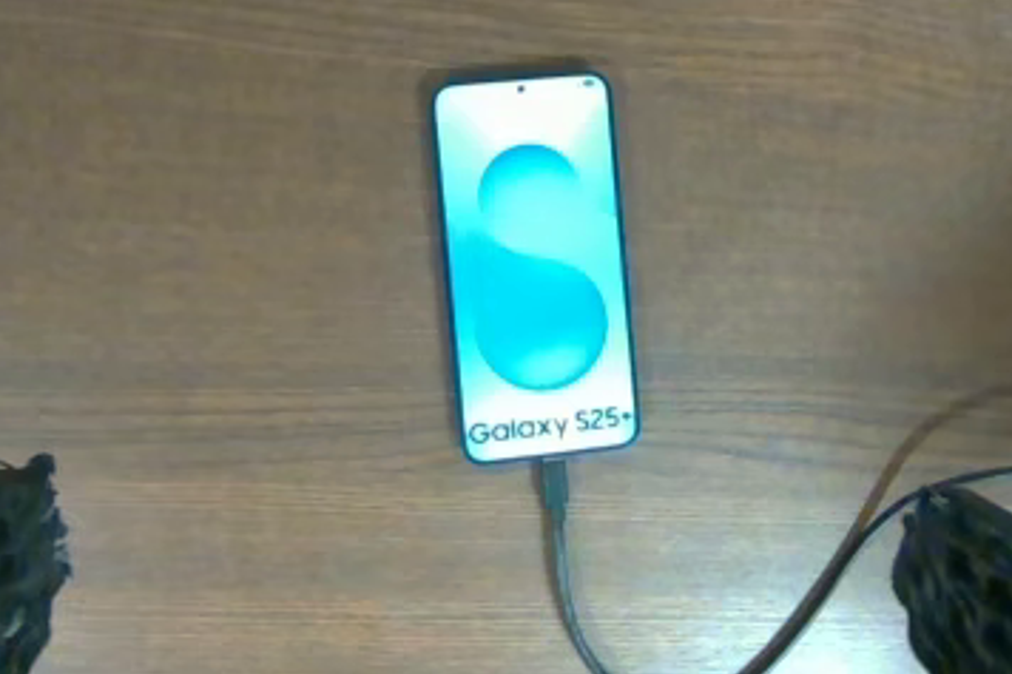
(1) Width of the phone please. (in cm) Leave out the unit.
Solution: 7.4
